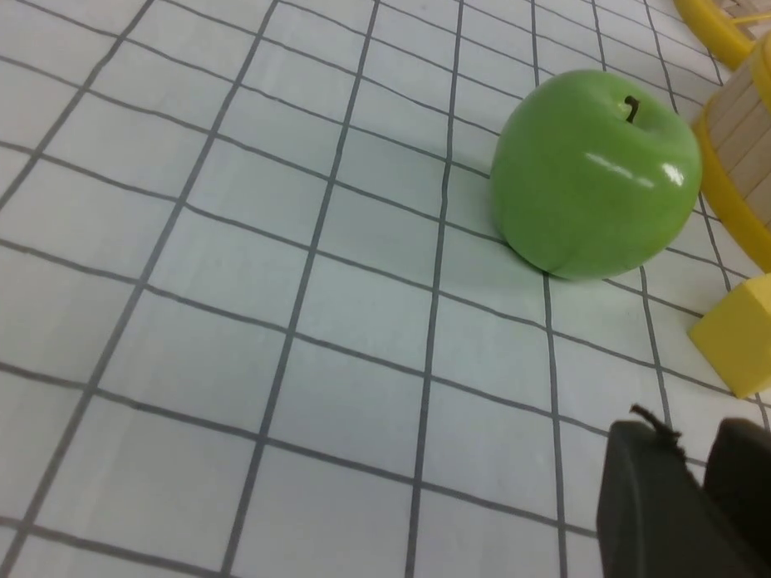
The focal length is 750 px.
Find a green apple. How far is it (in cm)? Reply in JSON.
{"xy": [594, 176], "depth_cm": 27.0}
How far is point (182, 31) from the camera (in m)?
0.329
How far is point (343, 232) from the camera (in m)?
0.286
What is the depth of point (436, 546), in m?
0.217
